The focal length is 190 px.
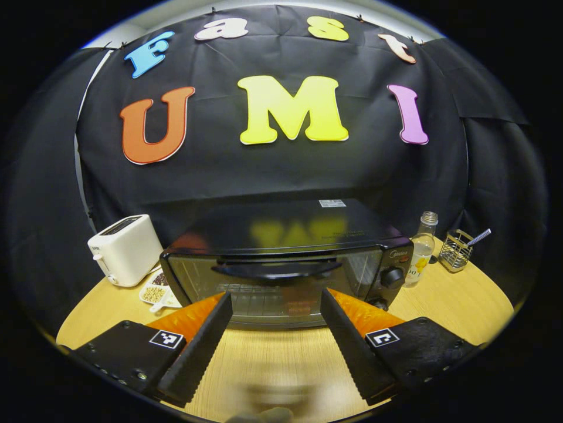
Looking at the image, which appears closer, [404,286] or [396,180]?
[404,286]

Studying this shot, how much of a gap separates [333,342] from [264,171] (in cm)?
47.6

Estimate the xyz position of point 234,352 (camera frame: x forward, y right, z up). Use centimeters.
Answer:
(20.5, -7.2, -24.9)

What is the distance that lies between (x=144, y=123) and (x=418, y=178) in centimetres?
97.3

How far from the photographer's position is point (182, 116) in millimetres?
446

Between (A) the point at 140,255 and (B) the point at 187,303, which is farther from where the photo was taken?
(A) the point at 140,255

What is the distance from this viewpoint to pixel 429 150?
1.664 feet

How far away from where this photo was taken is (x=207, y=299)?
0.12 metres

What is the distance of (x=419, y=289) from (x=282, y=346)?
306 mm

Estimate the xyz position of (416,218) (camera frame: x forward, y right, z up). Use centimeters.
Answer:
(58.7, 52.3, -2.6)

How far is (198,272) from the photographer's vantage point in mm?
199

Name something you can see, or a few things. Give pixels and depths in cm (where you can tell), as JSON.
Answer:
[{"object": "control knob", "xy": [392, 277], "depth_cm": 18.5}, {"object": "white toaster", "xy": [124, 249], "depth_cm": 32.0}, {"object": "electric oven", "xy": [285, 265], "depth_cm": 18.2}, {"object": "food", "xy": [298, 301]}, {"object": "clear bottle", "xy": [423, 247]}, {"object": "wire holder", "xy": [460, 251]}]

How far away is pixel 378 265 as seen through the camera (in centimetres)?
18.8

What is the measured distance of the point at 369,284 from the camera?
0.20 meters

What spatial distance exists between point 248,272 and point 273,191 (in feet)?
1.20

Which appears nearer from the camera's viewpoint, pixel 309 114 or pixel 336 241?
pixel 336 241

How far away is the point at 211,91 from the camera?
0.44 meters

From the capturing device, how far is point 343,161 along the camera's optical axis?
0.51 metres
